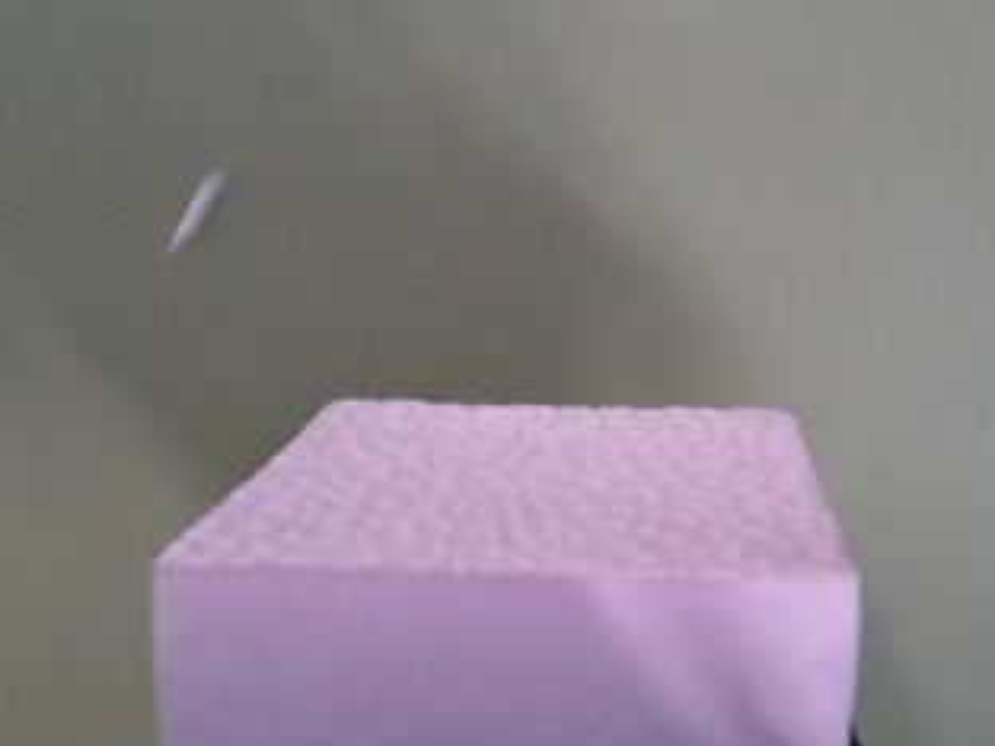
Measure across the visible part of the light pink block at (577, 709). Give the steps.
Physical size ~ 5.8 cm
Edge pixels: (161, 709), (849, 709)
Apparent size = 849 - 161 = 688 px
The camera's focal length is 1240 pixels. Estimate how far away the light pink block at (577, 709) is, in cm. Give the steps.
Depth = focal length * physical size / apparent size = 1240 * 5.8 / 688 = 10.5 cm
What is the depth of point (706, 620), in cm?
10.0
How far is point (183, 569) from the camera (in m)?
0.102
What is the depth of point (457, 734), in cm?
10.2
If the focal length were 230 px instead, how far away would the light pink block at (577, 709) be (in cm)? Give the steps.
Depth = focal length * physical size / apparent size = 230 * 5.8 / 688 = 1.9 cm
